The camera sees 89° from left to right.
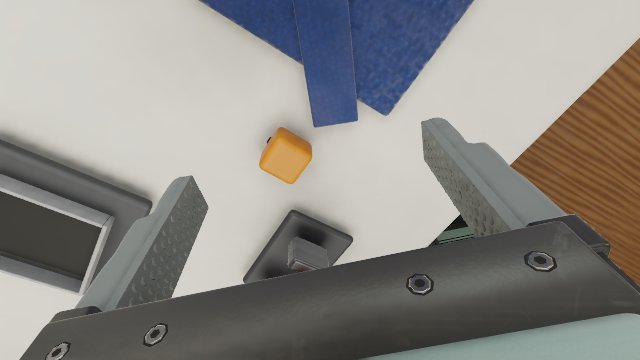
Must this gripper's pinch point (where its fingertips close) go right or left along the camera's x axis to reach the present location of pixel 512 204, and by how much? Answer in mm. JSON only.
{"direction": "right", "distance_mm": 56}

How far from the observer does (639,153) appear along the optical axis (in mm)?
1117

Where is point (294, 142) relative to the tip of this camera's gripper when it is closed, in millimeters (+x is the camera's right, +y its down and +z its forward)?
(-11, -18, 58)

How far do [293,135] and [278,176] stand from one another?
29mm

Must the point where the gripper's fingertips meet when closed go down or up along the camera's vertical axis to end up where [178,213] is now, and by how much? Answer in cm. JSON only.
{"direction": "down", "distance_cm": 2.0}

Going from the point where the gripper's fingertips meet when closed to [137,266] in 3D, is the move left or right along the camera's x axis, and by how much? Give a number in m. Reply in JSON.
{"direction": "left", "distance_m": 0.052}

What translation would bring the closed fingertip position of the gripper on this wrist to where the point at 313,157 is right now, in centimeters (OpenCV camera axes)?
(0.1, -1.0, 8.4)

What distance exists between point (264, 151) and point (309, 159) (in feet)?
0.103

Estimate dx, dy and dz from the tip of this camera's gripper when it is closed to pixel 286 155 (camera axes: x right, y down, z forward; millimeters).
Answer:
(-16, -10, 57)

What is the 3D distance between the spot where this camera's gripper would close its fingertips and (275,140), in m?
0.061

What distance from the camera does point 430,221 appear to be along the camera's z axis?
0.272 meters

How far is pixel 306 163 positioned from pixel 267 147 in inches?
1.10

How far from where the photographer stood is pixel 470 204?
10.5 cm

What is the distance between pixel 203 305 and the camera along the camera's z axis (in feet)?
0.215

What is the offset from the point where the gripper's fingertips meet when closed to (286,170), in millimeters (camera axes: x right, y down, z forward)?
(-17, 0, 63)

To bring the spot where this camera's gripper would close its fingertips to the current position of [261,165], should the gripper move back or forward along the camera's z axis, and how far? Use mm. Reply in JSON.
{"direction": "forward", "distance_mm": 61}

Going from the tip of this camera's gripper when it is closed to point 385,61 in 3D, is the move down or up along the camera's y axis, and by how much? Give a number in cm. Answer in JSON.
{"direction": "up", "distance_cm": 6.6}

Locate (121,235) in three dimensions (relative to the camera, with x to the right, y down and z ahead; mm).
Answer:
(-150, 42, 246)

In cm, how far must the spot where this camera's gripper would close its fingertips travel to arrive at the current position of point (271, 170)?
6.8

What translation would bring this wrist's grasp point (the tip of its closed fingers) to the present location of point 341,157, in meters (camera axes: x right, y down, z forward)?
(0.021, -0.010, 0.085)
